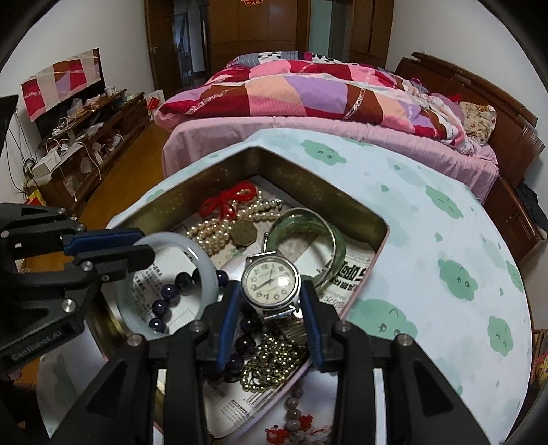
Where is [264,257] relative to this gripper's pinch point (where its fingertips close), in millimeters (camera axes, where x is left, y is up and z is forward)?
(3, 22, 0)

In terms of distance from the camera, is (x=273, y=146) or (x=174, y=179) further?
(x=273, y=146)

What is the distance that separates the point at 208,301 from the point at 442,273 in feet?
0.717

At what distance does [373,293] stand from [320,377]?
0.081 metres

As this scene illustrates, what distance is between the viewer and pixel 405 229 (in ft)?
0.629

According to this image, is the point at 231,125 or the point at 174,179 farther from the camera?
the point at 231,125

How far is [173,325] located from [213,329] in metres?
0.074

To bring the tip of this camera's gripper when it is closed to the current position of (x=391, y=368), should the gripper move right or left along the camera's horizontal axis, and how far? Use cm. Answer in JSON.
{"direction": "right", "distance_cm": 4.7}

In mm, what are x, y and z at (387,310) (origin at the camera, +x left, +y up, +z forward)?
(-98, -63, 143)

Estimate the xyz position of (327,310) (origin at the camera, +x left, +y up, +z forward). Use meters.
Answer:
(-0.028, -0.036, 0.090)

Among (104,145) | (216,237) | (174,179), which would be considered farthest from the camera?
(104,145)

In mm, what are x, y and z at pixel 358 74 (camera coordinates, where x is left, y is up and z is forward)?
(-492, 861, 814)

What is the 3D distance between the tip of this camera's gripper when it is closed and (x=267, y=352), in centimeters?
4.0

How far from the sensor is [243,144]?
28.0 cm

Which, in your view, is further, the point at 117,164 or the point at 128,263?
the point at 117,164

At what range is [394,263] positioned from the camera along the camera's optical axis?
169 millimetres

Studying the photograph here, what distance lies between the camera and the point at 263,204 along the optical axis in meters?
0.196

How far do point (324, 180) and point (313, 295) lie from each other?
0.334ft

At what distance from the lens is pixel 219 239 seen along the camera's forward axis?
0.558ft

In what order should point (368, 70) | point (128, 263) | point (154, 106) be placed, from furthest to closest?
point (154, 106) → point (368, 70) → point (128, 263)

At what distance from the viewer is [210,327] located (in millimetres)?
78

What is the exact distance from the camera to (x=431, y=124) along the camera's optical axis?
2.370 feet

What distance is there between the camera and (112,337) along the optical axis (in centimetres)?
11.0

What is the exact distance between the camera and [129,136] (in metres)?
1.484

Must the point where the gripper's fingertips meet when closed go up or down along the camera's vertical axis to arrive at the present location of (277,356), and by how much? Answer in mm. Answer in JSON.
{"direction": "down", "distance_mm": 39}

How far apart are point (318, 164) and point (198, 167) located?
0.486 ft

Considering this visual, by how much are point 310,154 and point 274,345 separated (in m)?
0.228
